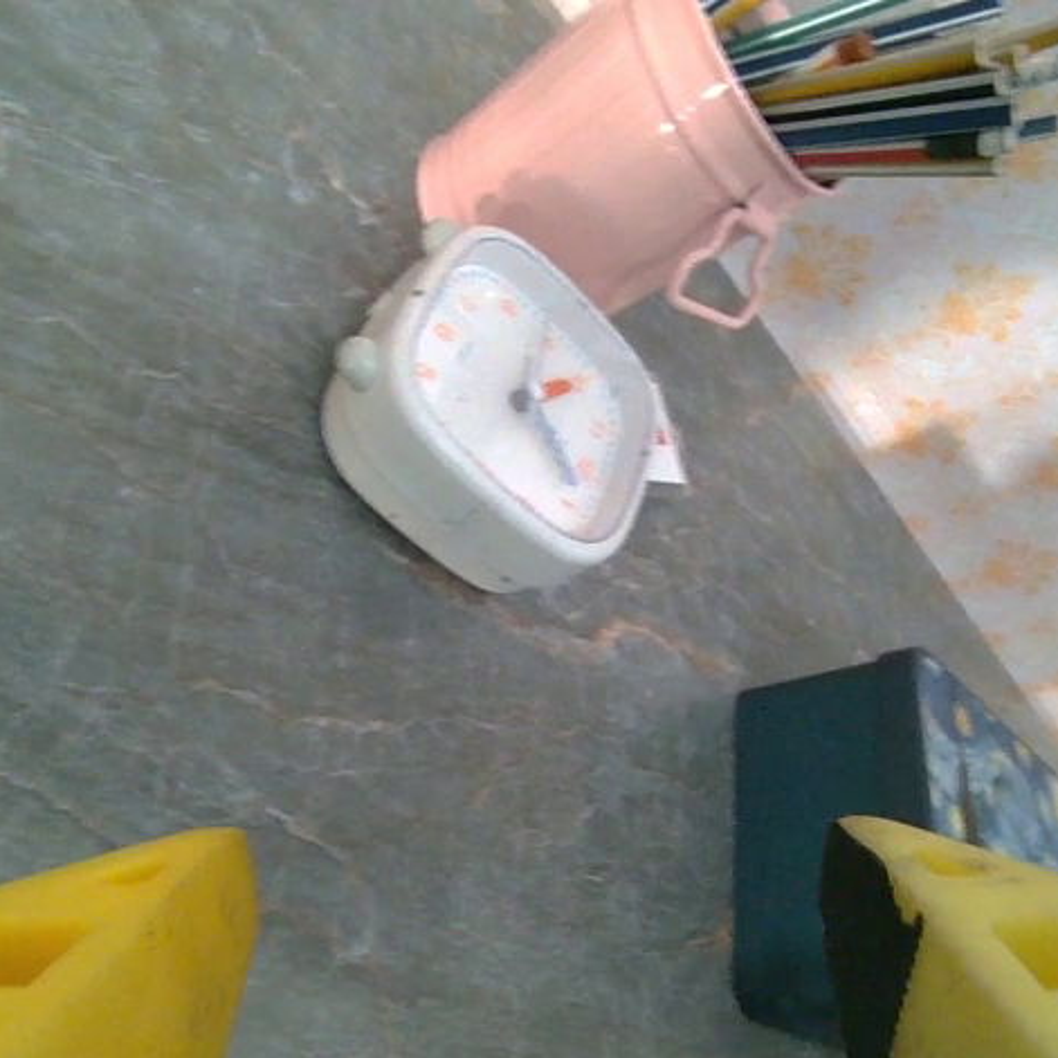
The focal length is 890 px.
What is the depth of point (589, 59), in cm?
26.2
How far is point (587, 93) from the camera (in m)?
0.262
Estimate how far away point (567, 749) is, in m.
0.278
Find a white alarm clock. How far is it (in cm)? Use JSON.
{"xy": [502, 409], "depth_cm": 24.6}
